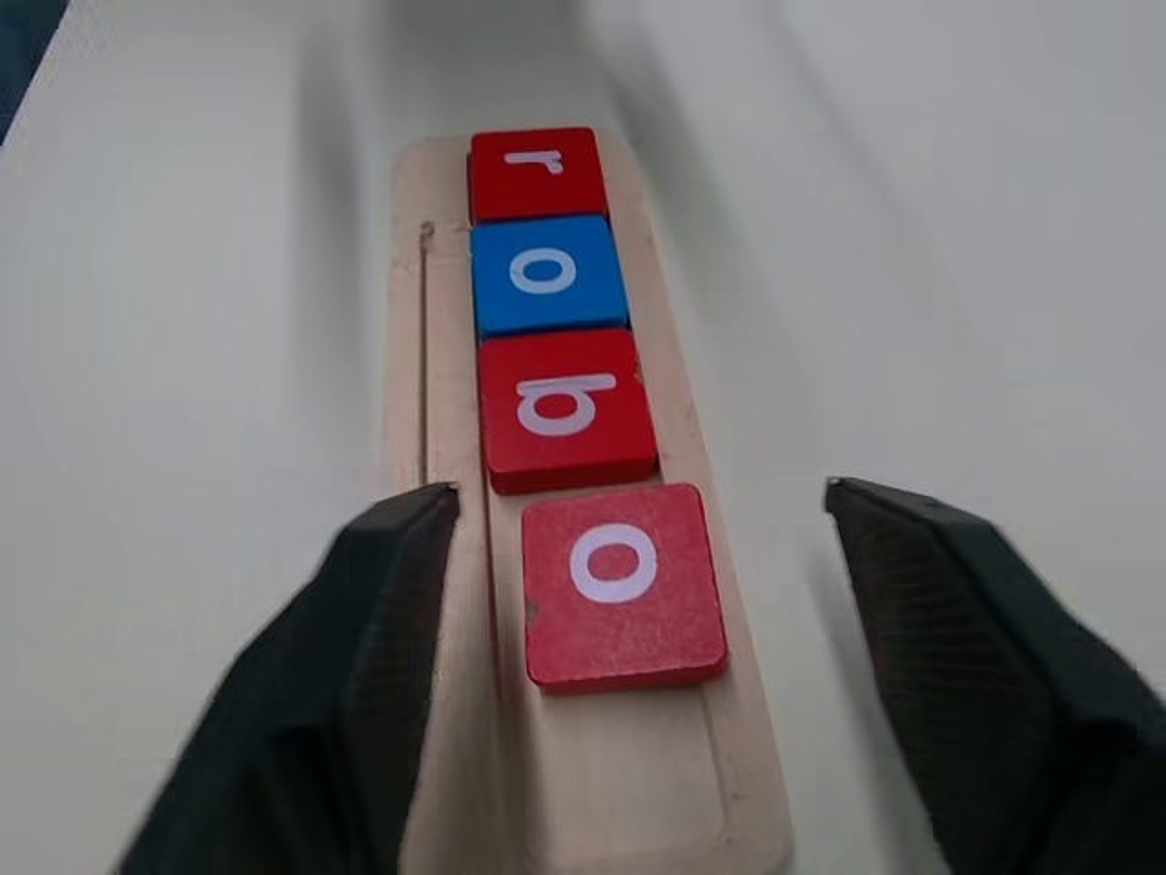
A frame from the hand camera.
**Question:** How broad is the blue block @ 549,274? [centimeters]
**Answer:** 3.1cm.

